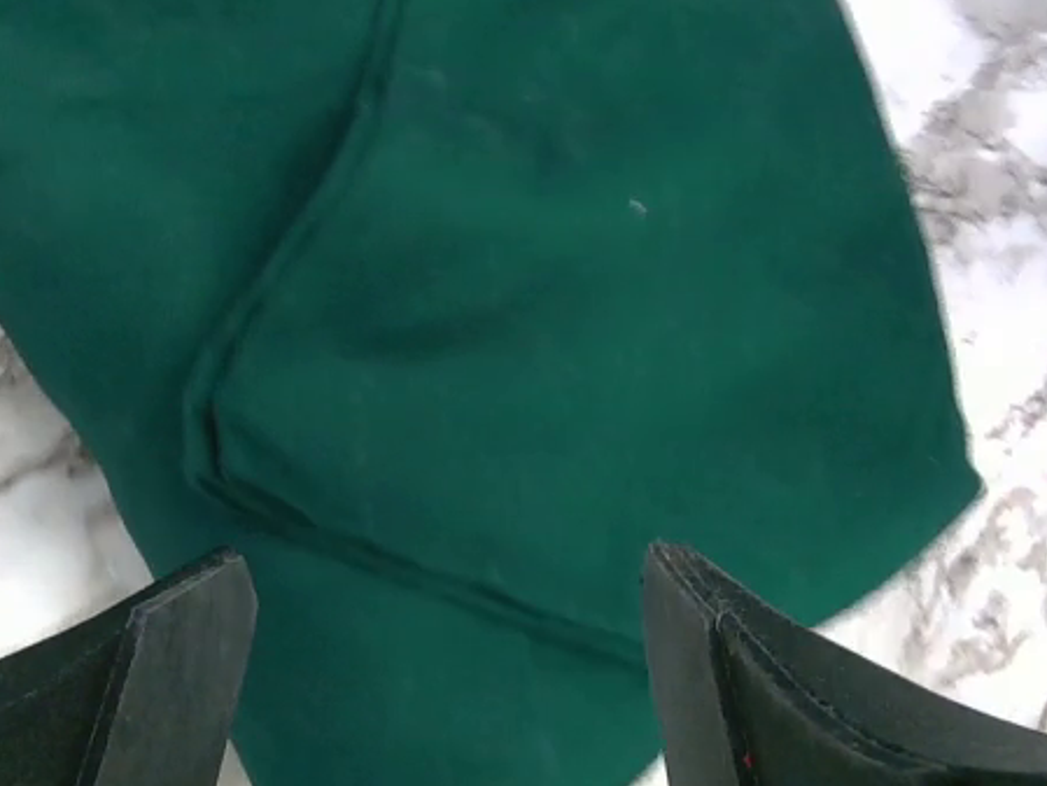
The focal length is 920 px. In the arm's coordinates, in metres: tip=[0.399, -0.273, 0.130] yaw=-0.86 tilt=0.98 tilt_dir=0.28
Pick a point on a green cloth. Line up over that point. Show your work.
Green cloth: pixel (446, 236)
Going straight down, the gripper lands at: (321, 537)
Gap right in the image ≈ 0.025 m
Gap up in the image ≈ 0.064 m
Image right, in the arm's axes = (cos(yaw), sin(yaw)) = (cos(-0.86), sin(-0.86)) = (0.652, -0.758)
Image up, in the arm's axes = (-sin(yaw), cos(yaw)) = (0.758, 0.652)
Move = gap right * image right + gap up * image up = 0.025 * (0.652, -0.758) + 0.064 * (0.758, 0.652) = (0.065, 0.023) m
New position = tip + move = (0.399, -0.273) + (0.065, 0.023) = (0.464, -0.250) m
Length of the move = sqrt(0.065^2 + 0.023^2) = 0.069 m
Already lined up (within 0.02 m)? 0.069 >= 0.02, so no
